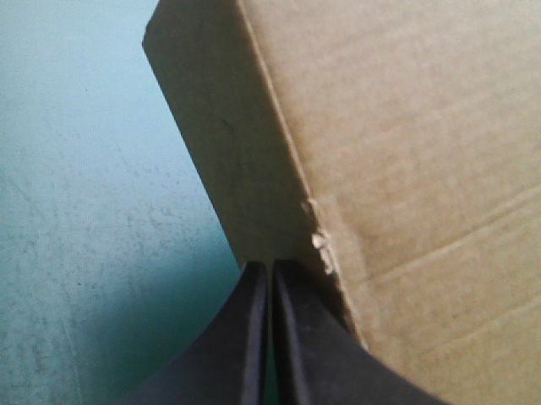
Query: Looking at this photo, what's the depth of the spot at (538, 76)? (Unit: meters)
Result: It's about 0.117 m away.
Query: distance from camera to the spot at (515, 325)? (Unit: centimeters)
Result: The depth is 11.1 cm.
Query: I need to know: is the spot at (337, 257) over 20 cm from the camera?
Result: no
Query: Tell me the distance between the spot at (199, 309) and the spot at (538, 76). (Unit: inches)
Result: Somewhere around 11.7 in.
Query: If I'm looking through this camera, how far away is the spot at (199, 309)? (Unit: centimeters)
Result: It's 34.5 cm away.
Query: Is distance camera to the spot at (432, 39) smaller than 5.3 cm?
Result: no
